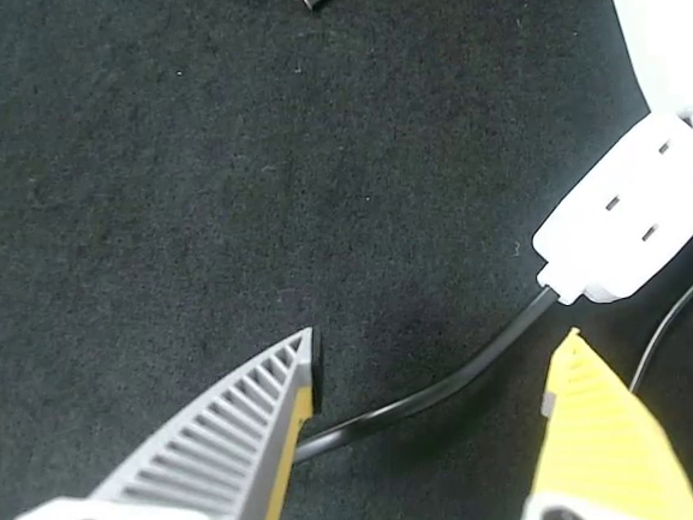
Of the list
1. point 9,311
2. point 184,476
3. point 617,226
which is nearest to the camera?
point 184,476

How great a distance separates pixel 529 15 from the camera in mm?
179

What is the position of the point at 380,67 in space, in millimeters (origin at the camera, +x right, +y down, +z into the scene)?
(11, -62, 177)

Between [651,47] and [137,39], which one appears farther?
[137,39]

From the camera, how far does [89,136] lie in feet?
0.581

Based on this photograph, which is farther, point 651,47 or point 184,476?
point 651,47

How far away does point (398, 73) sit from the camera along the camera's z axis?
0.177 m

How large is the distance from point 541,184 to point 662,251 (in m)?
0.039

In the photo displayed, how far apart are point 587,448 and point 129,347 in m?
0.128

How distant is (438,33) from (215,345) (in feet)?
0.401

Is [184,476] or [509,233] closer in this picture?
[184,476]

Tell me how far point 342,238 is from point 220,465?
91 mm

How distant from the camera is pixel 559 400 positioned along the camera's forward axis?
0.107m

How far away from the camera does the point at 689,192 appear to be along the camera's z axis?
0.480 feet

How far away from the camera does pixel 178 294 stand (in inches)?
6.55

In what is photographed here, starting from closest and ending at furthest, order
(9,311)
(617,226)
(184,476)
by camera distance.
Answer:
1. (184,476)
2. (617,226)
3. (9,311)

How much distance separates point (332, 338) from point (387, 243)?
0.033 m

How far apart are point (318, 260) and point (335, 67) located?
0.209 ft

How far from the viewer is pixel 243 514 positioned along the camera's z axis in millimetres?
81

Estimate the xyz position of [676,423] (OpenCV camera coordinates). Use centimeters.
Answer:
(9.3, 4.6, 15.4)

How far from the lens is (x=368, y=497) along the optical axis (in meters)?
0.154

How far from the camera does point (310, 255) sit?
167mm

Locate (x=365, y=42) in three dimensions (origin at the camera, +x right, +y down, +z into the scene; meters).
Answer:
(0.006, -0.071, 0.179)
